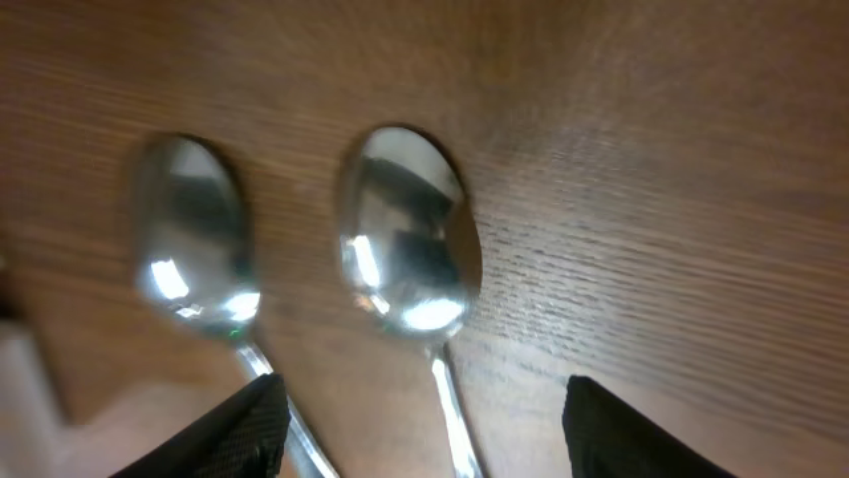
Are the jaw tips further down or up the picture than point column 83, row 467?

up

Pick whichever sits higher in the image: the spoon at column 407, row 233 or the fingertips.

the spoon at column 407, row 233

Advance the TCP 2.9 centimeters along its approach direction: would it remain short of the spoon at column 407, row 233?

yes

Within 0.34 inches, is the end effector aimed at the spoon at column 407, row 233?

no

